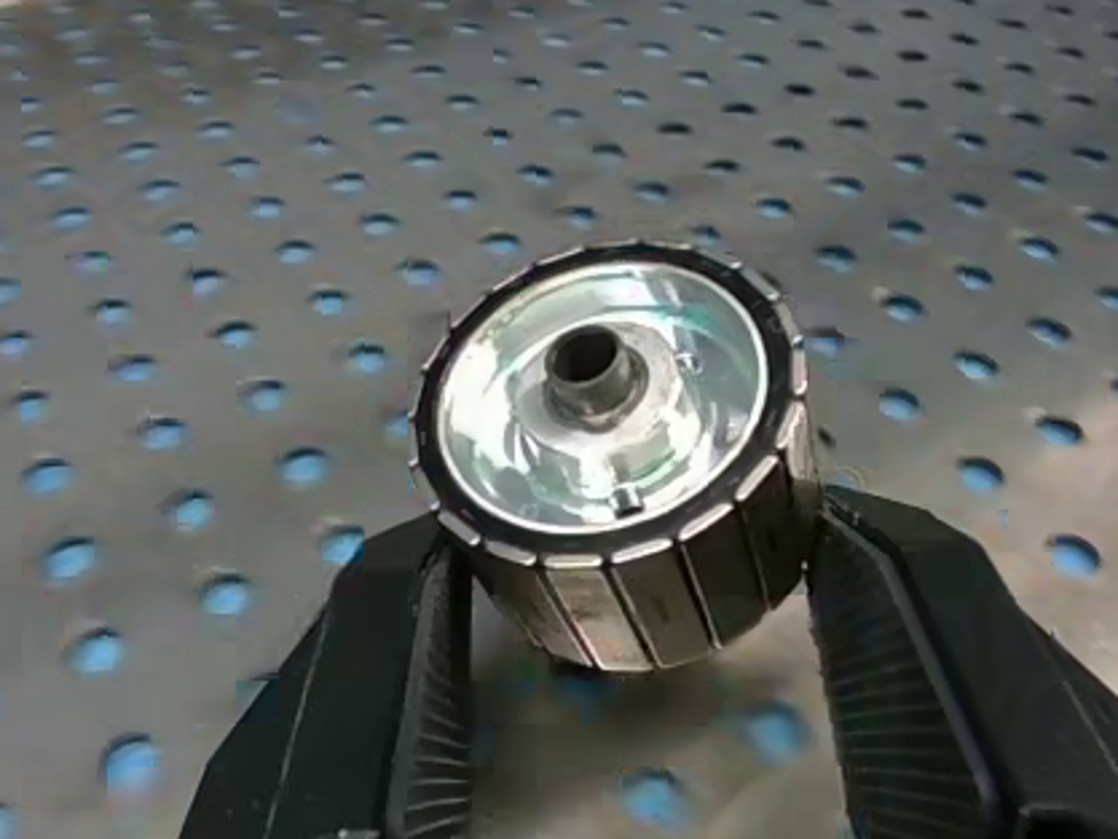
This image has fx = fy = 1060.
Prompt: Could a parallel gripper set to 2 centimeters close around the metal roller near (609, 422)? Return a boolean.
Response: False

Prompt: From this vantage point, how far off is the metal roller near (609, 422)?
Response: About 9.3 centimeters.

